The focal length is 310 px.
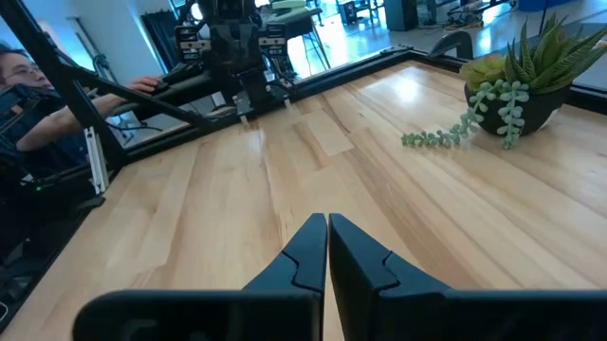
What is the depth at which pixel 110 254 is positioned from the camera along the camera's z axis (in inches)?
15.77

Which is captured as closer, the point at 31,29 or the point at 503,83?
the point at 503,83

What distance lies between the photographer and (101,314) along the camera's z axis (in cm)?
3.6

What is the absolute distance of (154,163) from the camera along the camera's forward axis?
670 millimetres

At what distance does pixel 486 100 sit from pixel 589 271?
0.197 meters

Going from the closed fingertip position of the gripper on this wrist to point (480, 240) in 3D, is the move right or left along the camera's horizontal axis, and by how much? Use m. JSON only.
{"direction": "right", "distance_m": 0.139}

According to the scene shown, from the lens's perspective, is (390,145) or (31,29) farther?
(31,29)

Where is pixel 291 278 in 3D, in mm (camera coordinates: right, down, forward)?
(-3, 22, 62)

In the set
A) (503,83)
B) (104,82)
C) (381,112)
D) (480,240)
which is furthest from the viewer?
(104,82)

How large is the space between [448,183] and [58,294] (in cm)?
46.9

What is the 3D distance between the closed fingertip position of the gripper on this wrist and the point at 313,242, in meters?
0.029

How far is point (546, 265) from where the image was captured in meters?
0.225

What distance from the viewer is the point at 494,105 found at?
1.093ft

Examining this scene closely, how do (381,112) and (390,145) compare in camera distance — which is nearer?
(390,145)

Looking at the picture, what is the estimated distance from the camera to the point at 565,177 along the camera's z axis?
29.0 cm

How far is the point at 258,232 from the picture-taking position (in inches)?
13.87

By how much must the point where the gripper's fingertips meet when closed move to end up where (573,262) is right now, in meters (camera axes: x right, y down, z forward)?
(0.185, 0.048, 0.112)

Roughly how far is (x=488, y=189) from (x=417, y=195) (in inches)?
2.66

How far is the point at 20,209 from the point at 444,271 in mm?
945

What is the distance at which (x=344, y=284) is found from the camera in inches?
3.23

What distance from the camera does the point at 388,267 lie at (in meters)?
0.068

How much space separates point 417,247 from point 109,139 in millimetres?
717

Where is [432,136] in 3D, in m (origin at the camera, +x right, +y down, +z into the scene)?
(0.167, -0.046, 0.403)

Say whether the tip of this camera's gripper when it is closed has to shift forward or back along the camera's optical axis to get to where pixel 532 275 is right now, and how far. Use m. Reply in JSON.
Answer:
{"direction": "forward", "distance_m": 0.112}

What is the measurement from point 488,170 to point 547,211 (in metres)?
0.074

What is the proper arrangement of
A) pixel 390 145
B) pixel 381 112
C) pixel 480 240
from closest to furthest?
pixel 480 240 < pixel 390 145 < pixel 381 112

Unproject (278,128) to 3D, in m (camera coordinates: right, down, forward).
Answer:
(-0.052, -0.087, 0.618)
